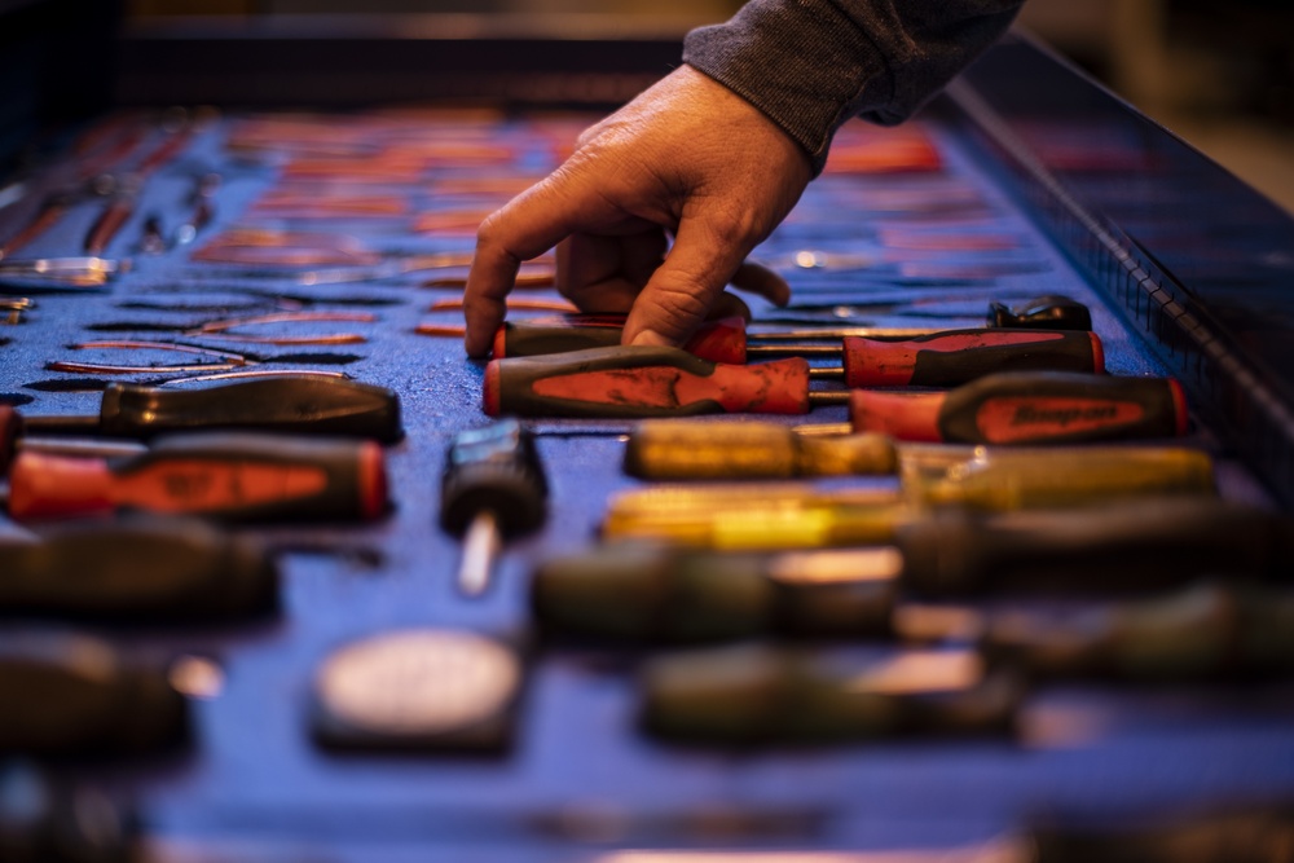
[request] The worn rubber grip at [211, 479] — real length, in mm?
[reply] around 118 mm
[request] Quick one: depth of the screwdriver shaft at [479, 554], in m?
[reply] around 0.659 m
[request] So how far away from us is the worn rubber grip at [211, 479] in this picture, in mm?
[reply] around 683 mm
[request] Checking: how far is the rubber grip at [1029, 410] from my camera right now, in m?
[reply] around 0.751 m
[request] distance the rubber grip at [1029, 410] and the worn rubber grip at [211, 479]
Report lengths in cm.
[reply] around 27.8 cm
